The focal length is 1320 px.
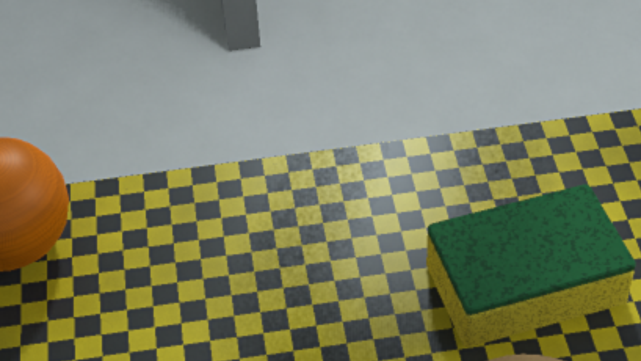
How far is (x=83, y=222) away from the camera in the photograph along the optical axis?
2.618 feet

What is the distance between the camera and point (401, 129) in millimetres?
2076

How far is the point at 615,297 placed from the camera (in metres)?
0.730

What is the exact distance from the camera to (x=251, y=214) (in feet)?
2.616

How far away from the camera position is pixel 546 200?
748 millimetres

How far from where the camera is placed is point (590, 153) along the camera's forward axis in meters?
0.821

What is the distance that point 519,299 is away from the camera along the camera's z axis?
2.307 ft

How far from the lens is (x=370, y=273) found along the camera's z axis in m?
0.762
